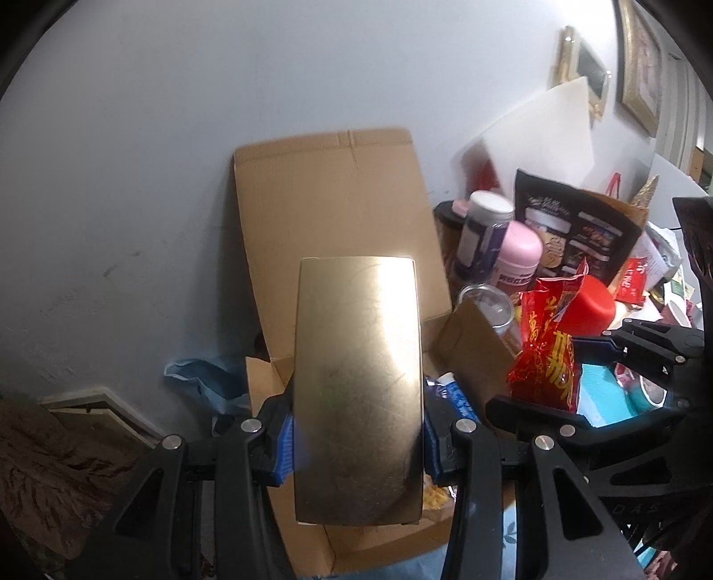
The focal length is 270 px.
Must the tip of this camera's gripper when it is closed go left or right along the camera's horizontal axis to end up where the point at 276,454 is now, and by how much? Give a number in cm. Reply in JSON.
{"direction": "left", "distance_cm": 2.3}

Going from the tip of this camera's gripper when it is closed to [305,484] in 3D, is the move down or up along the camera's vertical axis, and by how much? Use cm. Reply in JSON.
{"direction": "down", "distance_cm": 2.6}

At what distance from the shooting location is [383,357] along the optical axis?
0.295 feet

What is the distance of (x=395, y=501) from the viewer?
2.86 inches

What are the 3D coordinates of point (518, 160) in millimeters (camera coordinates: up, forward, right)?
(234, 353, 271)

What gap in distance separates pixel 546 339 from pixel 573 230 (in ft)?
1.216

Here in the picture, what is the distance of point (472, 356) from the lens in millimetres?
314

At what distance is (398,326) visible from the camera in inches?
3.68

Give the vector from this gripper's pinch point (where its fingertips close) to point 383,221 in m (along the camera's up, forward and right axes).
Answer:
(0.126, 0.175, 0.032)

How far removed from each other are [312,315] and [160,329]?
438mm

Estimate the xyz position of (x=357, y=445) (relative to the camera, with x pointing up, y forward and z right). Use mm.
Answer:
(-47, 80, 1)

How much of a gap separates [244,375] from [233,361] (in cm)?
3.8

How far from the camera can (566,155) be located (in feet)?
1.211

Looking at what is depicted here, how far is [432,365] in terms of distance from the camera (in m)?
0.377

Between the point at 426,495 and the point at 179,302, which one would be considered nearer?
the point at 426,495

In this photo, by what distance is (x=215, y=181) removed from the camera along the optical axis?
28.1cm

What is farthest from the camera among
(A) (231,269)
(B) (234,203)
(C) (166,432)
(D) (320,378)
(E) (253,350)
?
(C) (166,432)

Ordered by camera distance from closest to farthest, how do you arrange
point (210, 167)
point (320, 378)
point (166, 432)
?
point (320, 378) < point (210, 167) < point (166, 432)

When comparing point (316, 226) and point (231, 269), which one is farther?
point (231, 269)

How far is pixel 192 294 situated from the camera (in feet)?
1.215

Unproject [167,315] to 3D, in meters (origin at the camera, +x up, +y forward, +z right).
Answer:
(-0.024, 0.376, -0.312)

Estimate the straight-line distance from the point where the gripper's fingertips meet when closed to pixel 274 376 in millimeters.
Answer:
184

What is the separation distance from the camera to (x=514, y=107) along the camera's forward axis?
0.310 m

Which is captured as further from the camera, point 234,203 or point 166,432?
point 166,432

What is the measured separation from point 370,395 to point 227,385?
428 mm

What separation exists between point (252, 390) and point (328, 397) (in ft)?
0.567
